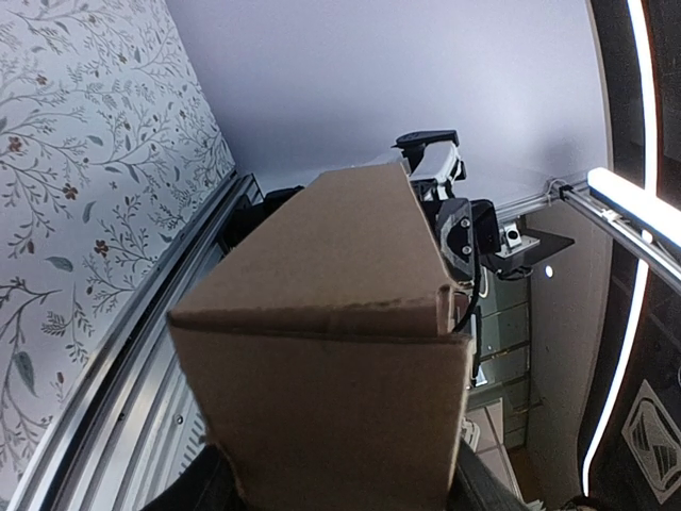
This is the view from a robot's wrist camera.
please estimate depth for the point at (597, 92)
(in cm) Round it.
70 cm
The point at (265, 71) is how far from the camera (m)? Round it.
0.70 m
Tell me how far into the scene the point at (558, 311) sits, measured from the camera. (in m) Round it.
3.61 m
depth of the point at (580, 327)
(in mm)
3180 mm
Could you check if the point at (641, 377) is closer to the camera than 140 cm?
no
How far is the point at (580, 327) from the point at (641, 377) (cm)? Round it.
90 cm
